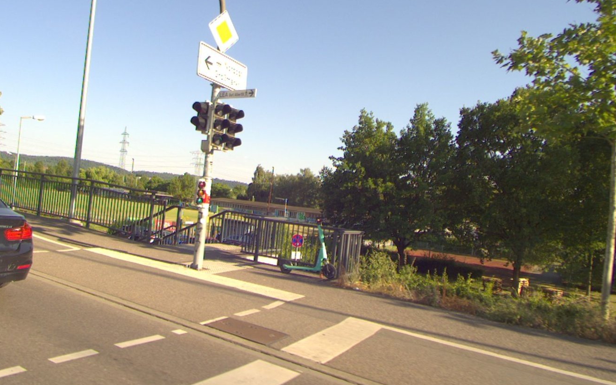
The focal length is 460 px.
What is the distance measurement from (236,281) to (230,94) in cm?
346

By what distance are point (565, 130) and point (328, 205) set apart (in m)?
31.6

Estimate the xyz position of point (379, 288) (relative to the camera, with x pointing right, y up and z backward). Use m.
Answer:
(1.60, -2.08, -10.54)

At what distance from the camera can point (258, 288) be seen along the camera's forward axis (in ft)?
25.6

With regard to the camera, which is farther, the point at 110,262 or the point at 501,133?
the point at 501,133

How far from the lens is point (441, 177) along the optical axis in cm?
3749

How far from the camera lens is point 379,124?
35.0m

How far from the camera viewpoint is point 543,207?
33.3 metres

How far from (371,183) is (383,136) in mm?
3545

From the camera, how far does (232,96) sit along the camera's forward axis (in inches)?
350

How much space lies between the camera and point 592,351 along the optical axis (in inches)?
255

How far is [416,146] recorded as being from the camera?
1350 inches

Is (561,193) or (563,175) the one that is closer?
(563,175)

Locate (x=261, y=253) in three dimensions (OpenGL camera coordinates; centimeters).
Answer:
(-132, -163, -1269)

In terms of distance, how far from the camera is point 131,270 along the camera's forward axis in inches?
317

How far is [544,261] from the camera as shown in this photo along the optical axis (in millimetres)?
37525

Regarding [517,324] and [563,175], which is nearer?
[517,324]

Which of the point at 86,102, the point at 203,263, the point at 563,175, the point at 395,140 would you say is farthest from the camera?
the point at 395,140

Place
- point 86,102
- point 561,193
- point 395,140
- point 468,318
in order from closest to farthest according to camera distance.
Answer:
point 468,318 < point 86,102 < point 561,193 < point 395,140

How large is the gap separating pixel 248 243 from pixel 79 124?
19.9 feet

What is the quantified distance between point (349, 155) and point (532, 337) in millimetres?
29241

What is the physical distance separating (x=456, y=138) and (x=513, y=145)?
16.4 feet

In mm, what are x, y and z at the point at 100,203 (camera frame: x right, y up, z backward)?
(-5832, -298, -12406)
